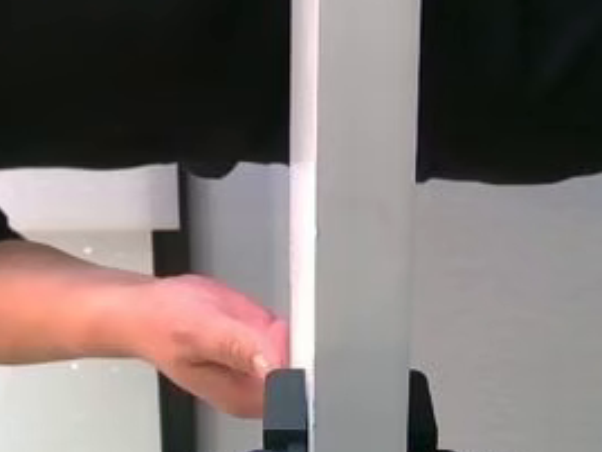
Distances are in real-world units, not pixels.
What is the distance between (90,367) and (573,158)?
2.854 feet

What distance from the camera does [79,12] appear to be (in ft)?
1.87

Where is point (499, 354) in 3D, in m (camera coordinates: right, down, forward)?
(0.296, 0.190, 1.334)

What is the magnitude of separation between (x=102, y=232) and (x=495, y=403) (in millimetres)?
640

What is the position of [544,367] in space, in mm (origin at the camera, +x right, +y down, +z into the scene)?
(365, 211, 1340)

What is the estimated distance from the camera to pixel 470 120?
2.198ft

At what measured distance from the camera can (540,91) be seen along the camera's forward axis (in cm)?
65.8

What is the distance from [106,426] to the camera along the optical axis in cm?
136.2

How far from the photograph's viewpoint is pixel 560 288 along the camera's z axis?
130.9 centimetres

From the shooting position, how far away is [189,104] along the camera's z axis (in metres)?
0.64

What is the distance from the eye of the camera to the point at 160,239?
1.27 metres

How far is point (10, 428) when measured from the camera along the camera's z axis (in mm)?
1362

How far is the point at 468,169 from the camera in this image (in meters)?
0.71

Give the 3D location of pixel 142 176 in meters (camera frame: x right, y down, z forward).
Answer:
(-0.223, -0.071, 1.240)

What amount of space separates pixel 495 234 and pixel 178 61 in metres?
0.78

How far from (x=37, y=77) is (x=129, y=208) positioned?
2.194 ft

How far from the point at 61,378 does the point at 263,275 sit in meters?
0.35
